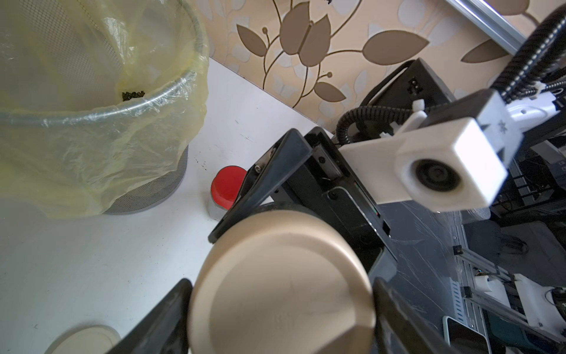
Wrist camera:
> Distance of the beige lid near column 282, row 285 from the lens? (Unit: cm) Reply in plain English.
The range from the camera to the beige lid near column 282, row 285 is 8.1cm.
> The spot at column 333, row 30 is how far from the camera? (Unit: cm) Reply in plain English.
The z-distance from the camera to the spot at column 333, row 30 is 53.4cm.
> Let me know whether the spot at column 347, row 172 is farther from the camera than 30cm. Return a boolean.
false
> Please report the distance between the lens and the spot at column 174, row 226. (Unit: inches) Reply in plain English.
From the lens, the spot at column 174, row 226 is about 15.4in away.
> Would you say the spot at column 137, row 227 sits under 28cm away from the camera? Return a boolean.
false
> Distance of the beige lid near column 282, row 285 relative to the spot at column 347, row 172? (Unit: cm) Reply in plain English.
A string stretched from the spot at column 347, row 172 to the beige lid near column 282, row 285 would measure 10.6cm.
